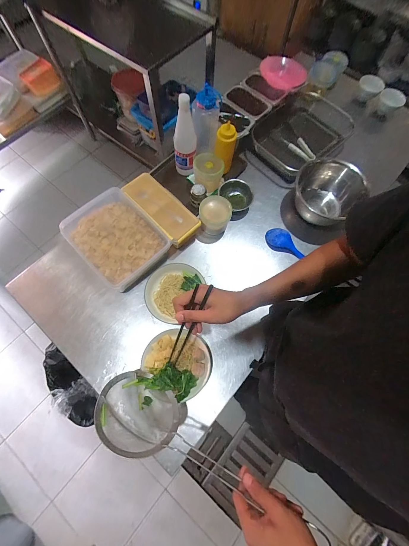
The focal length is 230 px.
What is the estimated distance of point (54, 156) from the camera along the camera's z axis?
61.61 inches

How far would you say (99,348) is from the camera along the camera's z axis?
2.069ft

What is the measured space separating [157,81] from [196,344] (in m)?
1.33

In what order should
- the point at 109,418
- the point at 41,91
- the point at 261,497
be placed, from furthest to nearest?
the point at 41,91 → the point at 109,418 → the point at 261,497

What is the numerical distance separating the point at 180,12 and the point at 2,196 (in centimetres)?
151.2

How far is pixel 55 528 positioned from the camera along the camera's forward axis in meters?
1.09

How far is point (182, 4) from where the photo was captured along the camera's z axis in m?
0.89

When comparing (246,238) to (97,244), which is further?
(246,238)

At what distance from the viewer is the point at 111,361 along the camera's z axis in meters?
0.62

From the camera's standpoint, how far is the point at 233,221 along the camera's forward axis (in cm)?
79.3

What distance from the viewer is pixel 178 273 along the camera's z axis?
2.254 feet

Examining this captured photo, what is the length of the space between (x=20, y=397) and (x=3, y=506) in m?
0.46

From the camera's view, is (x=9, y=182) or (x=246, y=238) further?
(x=9, y=182)

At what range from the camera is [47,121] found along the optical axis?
1436mm

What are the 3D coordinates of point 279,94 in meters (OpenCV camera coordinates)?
(0.281, -0.669, 0.865)

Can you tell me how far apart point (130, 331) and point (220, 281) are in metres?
0.31

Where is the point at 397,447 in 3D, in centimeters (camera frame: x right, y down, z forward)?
(28.4, 25.6, 33.8)

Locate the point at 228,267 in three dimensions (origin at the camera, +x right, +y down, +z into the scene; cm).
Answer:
(7.6, -1.7, 73.9)

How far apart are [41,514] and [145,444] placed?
1242mm

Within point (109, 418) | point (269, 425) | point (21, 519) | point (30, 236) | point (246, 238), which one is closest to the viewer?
point (109, 418)

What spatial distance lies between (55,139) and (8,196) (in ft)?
1.64

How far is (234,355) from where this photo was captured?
650 mm

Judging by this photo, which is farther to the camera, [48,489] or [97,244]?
[48,489]
